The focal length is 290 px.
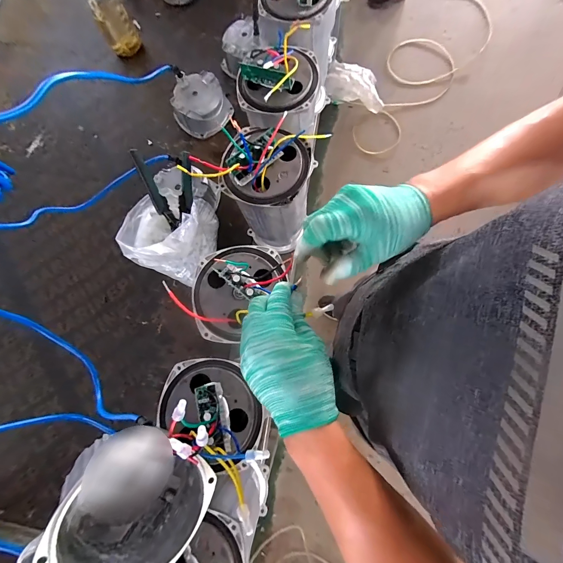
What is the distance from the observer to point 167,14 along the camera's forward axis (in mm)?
883

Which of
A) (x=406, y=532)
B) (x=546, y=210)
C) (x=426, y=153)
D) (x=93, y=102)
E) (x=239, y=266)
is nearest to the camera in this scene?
(x=546, y=210)

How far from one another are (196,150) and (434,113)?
1.60 meters

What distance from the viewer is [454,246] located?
27.8cm

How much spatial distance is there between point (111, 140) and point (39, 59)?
385mm

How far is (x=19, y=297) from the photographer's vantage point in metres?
0.68

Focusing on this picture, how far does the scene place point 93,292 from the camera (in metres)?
0.67

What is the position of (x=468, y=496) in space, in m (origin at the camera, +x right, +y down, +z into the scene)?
(0.117, 0.135, 0.185)

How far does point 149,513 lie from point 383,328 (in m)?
0.34

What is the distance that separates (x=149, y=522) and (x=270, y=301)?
0.29m

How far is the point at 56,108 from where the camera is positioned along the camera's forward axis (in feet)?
2.63

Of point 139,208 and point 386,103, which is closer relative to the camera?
point 139,208

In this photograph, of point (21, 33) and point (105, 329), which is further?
point (21, 33)

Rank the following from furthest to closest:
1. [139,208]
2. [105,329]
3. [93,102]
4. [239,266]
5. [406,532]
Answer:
[93,102] > [105,329] > [139,208] > [239,266] > [406,532]

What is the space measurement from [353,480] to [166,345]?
18.76 inches

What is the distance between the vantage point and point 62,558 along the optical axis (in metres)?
0.26

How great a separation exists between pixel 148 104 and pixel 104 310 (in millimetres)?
568

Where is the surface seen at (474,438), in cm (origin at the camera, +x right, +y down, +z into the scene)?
(12.5, 10.1, 19.1)

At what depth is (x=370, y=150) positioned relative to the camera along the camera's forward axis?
1646mm

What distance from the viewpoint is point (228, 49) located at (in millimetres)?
730

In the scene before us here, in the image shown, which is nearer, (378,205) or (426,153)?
(378,205)

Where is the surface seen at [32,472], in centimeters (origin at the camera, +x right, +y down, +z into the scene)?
(-47.4, 36.5, 56.1)

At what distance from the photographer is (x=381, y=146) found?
5.394 ft
